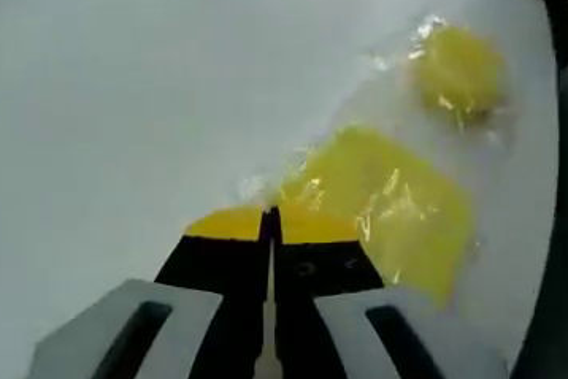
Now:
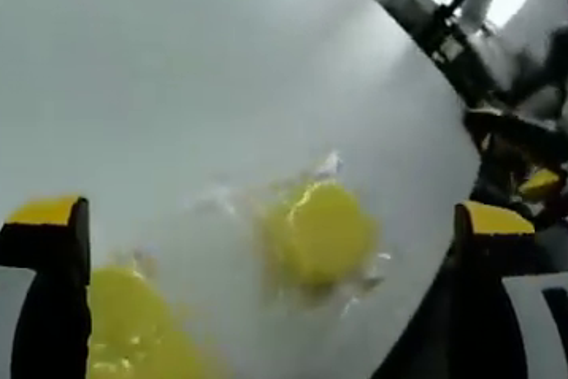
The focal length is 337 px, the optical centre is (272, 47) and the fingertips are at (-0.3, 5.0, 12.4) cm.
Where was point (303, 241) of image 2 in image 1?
[455, 67]
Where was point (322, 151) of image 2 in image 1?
[419, 19]
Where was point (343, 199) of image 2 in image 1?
[462, 31]
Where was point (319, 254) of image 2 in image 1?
[473, 76]
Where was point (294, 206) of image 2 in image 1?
[432, 48]
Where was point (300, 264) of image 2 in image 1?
[462, 92]
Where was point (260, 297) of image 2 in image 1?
[447, 136]
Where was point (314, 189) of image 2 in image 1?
[438, 34]
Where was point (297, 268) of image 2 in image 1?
[461, 98]
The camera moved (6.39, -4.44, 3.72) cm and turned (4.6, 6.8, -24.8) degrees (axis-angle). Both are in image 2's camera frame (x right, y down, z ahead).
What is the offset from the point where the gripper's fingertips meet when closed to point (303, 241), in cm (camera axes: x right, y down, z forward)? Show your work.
Same point in image 1: (455, 67)
Lens distortion: too large to triangulate
Estimated depth ~ 18.5 cm
Right of the camera ~ 2.0 cm
Down from the camera ~ 12.1 cm
Offset = (right, down, depth) - fingertips = (2.0, 12.1, 18.5) - (-0.3, 5.0, 12.4) = (2.3, 7.1, 6.1) cm
Between the fingers? no
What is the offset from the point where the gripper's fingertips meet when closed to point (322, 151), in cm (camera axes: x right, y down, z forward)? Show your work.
Same point in image 1: (419, 19)
Lens distortion: small
Without the rotation = (419, 19) rotated by (-4.6, -6.8, 24.8) degrees = (368, 99)
Disparity in y = 99 - 151 = -52 px
Pixels from centre = 99 - 47 = 52 px
Depth = (focal length * move down - pixels from centre * move ahead) / disparity = (337 * (-4.44) - 52 * 3.72) / (-52) = (-1496.28 - 193.44) / (-52) = -1689.72 / (-52) = 32.5 cm
Right of the camera ~ 5.1 cm
Down from the camera ~ 10.4 cm
Offset = (right, down, depth) - fingertips = (5.1, 10.4, 32.5) - (-0.3, 5.0, 12.4) = (5.4, 5.4, 20.1) cm
Between the fingers? no
